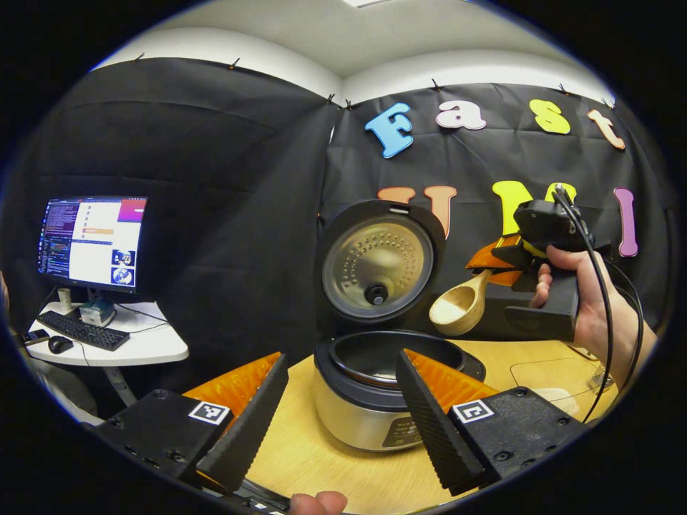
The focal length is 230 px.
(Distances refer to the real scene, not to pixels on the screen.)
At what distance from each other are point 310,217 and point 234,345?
702 millimetres

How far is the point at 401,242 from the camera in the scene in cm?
34.6

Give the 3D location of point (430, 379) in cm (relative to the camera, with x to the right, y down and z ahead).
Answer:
(4.7, 7.5, 10.1)

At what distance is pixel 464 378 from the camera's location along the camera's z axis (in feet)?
0.303

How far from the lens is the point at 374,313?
14.58 inches

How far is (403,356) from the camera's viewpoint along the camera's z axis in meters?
0.133

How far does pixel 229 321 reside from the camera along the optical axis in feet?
2.535

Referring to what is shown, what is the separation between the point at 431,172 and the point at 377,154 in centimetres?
28.2

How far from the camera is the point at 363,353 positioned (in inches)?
13.07

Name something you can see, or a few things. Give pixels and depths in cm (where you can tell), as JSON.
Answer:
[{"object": "rice cooker", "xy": [382, 386], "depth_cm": 19.6}, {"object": "wooden spoon", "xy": [460, 309]}, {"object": "monitor", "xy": [92, 241]}, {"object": "tabletop", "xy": [298, 447]}, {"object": "keyboard", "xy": [84, 331]}, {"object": "small white side table", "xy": [137, 348]}]

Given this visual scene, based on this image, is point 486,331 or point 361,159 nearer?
point 486,331

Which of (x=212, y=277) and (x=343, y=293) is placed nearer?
(x=343, y=293)

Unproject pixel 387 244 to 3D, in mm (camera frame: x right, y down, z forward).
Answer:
(67, -23, 342)

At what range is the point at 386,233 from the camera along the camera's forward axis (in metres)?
0.331

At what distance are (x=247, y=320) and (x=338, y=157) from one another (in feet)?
3.036

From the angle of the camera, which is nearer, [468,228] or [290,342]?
[468,228]

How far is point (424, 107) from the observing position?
2.613ft

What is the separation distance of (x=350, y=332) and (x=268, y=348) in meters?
0.685
